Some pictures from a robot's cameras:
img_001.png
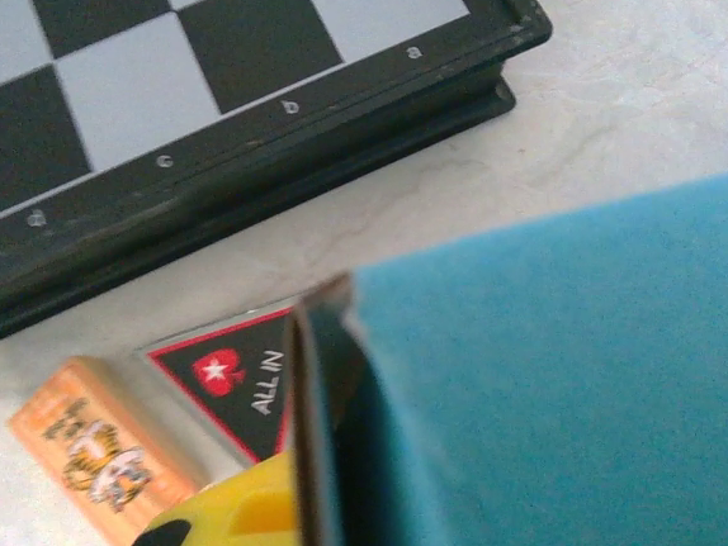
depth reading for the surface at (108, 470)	147 mm
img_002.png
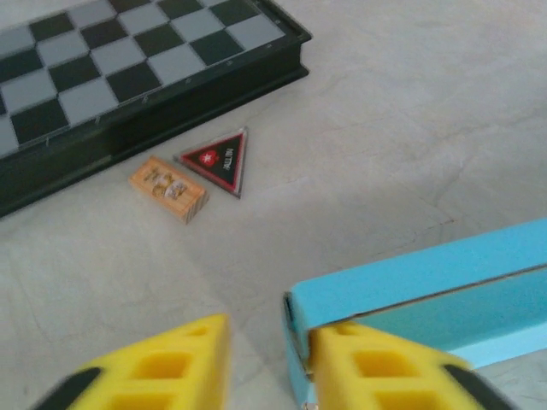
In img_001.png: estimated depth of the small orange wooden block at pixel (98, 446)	148 mm
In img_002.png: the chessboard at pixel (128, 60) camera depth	295 mm
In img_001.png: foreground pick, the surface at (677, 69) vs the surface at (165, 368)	The surface at (165, 368)
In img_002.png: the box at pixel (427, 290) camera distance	83 mm
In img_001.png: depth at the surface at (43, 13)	152 mm
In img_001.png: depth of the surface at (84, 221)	136 mm
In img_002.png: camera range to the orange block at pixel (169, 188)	259 mm
